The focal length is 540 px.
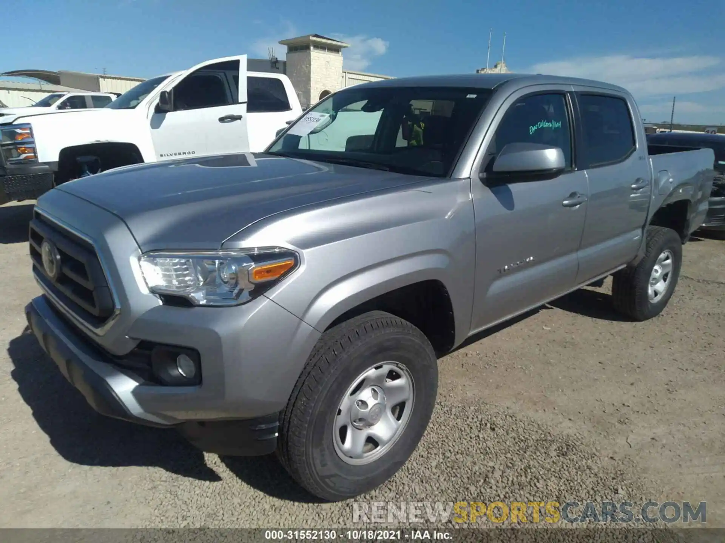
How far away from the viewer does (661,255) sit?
4617mm

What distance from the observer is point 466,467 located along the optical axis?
107 inches

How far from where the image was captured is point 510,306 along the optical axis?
3137 millimetres

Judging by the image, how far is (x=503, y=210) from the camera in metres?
2.85

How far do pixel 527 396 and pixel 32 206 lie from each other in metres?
8.23

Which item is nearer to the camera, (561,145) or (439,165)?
(439,165)

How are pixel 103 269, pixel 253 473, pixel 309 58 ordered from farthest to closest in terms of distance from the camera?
1. pixel 309 58
2. pixel 253 473
3. pixel 103 269

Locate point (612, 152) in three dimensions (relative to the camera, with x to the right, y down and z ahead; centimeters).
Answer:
(179, -85, 386)

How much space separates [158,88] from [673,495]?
266 inches

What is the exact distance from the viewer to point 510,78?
10.7 ft

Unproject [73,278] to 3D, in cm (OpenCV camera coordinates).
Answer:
(-122, 3, 228)

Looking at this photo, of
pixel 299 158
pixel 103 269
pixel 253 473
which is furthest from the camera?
pixel 299 158

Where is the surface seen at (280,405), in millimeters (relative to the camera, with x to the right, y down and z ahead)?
(-316, 516, 2080)

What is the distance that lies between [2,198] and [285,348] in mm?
5203

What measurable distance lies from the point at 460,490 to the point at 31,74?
180 ft

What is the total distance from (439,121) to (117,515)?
254 cm

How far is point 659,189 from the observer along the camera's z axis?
4.29 metres

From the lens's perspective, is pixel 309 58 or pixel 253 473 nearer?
pixel 253 473

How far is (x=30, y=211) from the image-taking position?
8.14 meters

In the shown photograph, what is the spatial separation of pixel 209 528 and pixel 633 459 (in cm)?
214

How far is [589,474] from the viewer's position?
270 cm

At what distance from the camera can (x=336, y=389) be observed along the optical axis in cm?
220

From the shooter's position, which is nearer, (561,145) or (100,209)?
(100,209)
